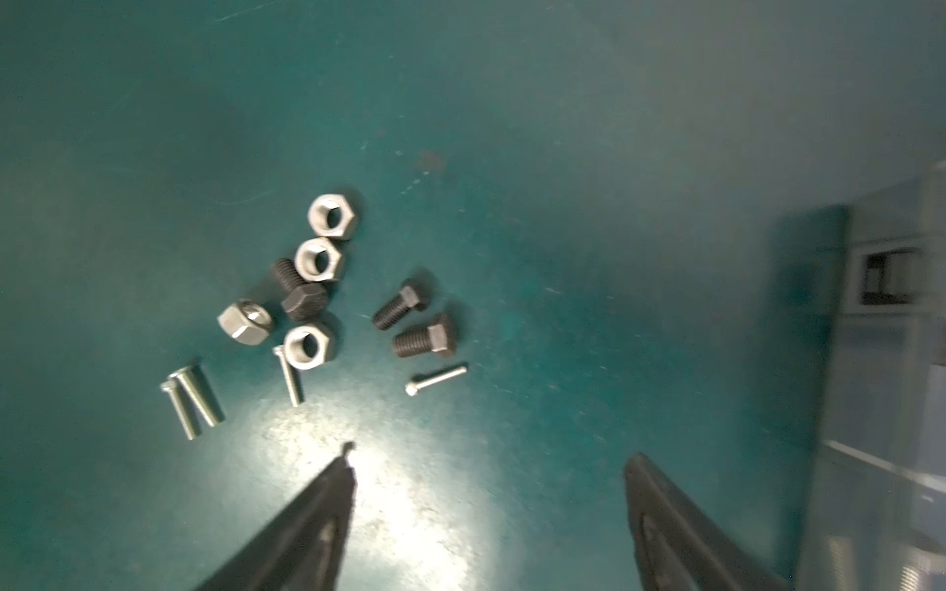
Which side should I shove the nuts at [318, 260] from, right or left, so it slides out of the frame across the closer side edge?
Right.
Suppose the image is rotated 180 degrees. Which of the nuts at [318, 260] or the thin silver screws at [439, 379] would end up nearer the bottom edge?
The nuts.
